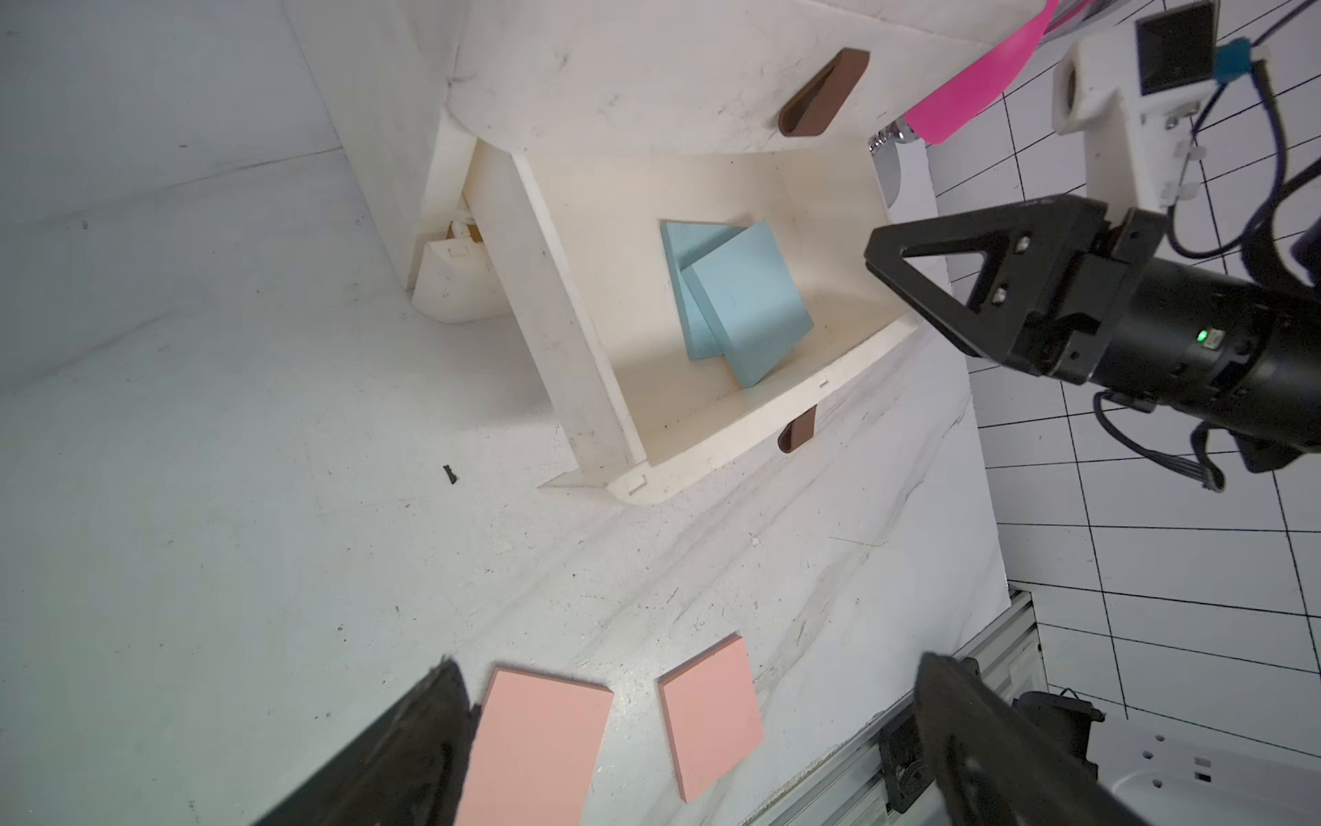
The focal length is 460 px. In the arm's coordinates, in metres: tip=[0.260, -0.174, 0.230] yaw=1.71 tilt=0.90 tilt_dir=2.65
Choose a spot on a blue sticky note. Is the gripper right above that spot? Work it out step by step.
Blue sticky note: pixel (740, 282)
Spot straight below the gripper: (456, 579)
Error right in the image ~ 0.114 m
Error up in the image ~ 0.155 m
Image right, in the arm's axes = (cos(yaw), sin(yaw)) = (cos(1.71), sin(1.71)) = (-0.139, 0.990)
Image up, in the arm's axes = (-sin(yaw), cos(yaw)) = (-0.990, -0.139)
Move = error right * image right + error up * image up = 0.114 * (-0.139, 0.990) + 0.155 * (-0.990, -0.139) = (-0.169, 0.091) m
Goal = tip + move = (0.260, -0.174) + (-0.169, 0.091) = (0.091, -0.083) m
Distance to move = sqrt((-0.169)**2 + 0.091**2) = 0.192 m
Lined up (within 0.02 m)? 0.192 >= 0.02, so no
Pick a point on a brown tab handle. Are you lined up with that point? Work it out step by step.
Brown tab handle: pixel (809, 110)
Spot straight below the gripper: (456, 579)
Error right in the image ~ 0.082 m
Error up in the image ~ 0.189 m
Image right, in the arm's axes = (cos(yaw), sin(yaw)) = (cos(1.71), sin(1.71)) = (-0.139, 0.990)
Image up, in the arm's axes = (-sin(yaw), cos(yaw)) = (-0.990, -0.139)
Move = error right * image right + error up * image up = 0.082 * (-0.139, 0.990) + 0.189 * (-0.990, -0.139) = (-0.199, 0.055) m
Goal = tip + move = (0.260, -0.174) + (-0.199, 0.055) = (0.061, -0.119) m
Distance to move = sqrt((-0.199)**2 + 0.055**2) = 0.206 m
Lined up (within 0.02 m)? 0.206 >= 0.02, so no
